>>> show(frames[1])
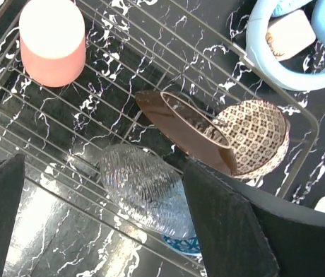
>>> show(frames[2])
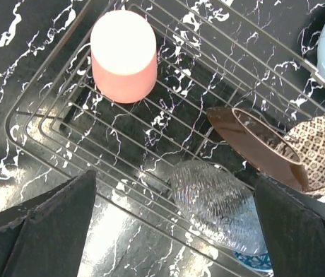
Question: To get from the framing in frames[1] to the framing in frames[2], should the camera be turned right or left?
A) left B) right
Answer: A

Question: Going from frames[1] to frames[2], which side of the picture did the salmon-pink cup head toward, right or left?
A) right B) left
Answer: A

